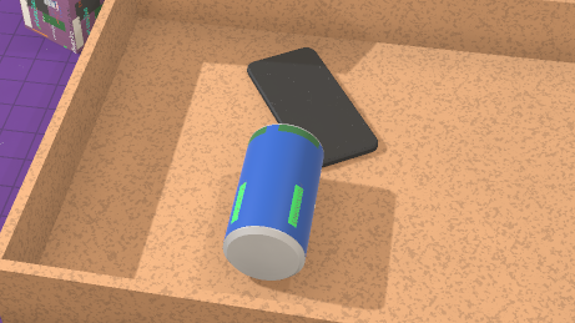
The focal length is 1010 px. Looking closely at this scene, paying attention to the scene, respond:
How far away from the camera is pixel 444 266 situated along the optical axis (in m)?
0.838

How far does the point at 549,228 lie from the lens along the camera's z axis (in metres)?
0.868

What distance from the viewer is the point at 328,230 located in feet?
2.824

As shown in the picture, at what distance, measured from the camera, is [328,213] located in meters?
0.873

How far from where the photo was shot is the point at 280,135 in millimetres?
844

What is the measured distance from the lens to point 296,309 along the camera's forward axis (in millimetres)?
718

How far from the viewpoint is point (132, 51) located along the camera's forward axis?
3.325ft
